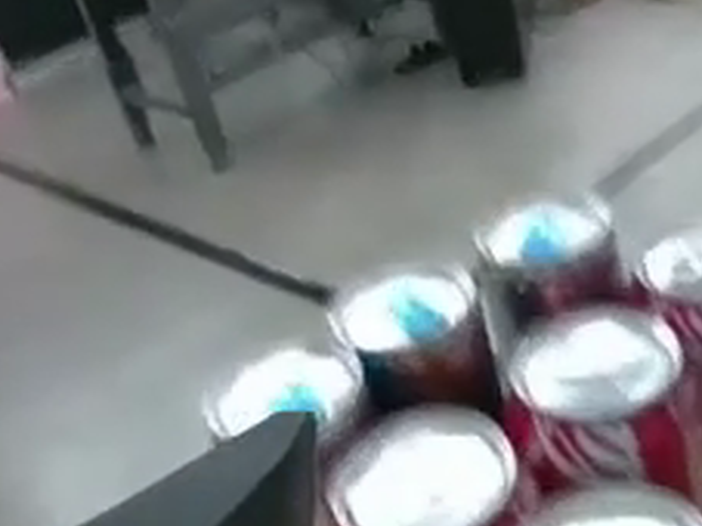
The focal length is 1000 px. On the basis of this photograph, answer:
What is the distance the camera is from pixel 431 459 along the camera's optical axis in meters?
0.28

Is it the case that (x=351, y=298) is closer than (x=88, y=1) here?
Yes

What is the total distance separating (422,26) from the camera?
4282 mm

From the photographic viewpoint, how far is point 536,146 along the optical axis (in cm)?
311.7

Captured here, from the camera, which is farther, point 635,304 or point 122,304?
point 122,304

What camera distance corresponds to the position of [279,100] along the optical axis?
4.08 m

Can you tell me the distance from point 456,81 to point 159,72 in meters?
1.20

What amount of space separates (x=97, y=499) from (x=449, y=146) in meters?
1.64

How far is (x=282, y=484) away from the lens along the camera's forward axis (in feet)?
0.30

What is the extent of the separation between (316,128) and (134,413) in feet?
5.26

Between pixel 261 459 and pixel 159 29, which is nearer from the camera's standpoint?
pixel 261 459

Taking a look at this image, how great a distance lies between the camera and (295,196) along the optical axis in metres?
3.28

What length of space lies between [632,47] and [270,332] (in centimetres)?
188.6

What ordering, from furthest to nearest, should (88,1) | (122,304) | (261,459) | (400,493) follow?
1. (88,1)
2. (122,304)
3. (400,493)
4. (261,459)

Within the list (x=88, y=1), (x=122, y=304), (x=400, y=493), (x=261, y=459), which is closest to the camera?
(x=261, y=459)

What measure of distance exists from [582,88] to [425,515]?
3329 millimetres

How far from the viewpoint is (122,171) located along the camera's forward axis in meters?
3.87

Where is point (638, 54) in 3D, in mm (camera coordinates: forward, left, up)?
(3552, -1047, 760)

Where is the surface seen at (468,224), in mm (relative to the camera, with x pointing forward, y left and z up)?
(2815, -337, 109)

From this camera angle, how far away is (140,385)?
2.54m

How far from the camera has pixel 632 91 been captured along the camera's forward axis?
130.00 inches

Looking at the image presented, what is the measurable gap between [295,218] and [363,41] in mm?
1508

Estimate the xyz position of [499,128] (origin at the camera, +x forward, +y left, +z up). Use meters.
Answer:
(3.336, -0.503, 0.451)
